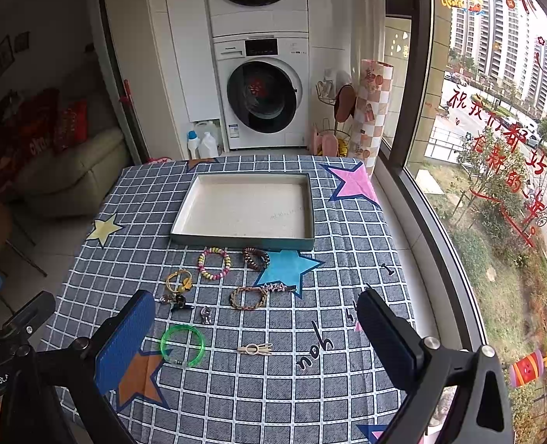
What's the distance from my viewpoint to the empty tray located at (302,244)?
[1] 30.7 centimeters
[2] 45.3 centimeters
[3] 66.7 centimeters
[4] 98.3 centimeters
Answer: [2] 45.3 centimeters
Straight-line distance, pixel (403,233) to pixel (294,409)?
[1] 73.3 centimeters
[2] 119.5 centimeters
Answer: [2] 119.5 centimeters
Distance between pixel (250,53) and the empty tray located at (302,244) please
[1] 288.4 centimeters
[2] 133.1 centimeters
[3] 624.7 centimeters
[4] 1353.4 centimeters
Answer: [2] 133.1 centimeters
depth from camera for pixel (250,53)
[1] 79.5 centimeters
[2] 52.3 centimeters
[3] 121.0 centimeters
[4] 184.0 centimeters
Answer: [3] 121.0 centimeters
